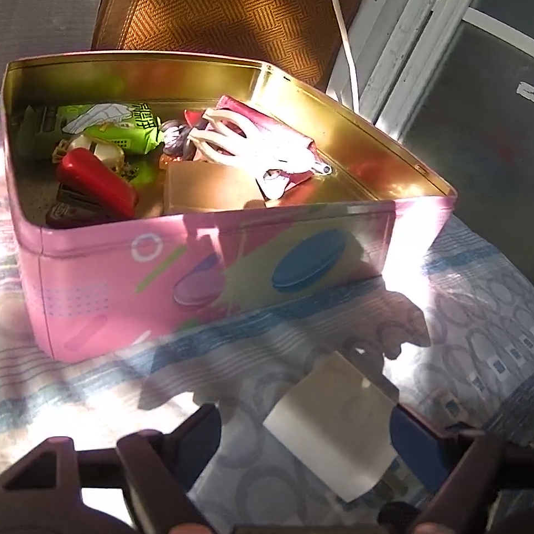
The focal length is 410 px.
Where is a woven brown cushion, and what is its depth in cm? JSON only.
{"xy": [236, 3], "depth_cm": 36.4}
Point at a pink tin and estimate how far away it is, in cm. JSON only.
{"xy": [220, 279], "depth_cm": 19.1}
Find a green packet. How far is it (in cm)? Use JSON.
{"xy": [109, 127], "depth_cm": 27.9}
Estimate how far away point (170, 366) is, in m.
0.185
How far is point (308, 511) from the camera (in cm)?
16.2
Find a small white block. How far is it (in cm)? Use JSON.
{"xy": [330, 437], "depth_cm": 16.3}
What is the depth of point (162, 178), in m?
0.298
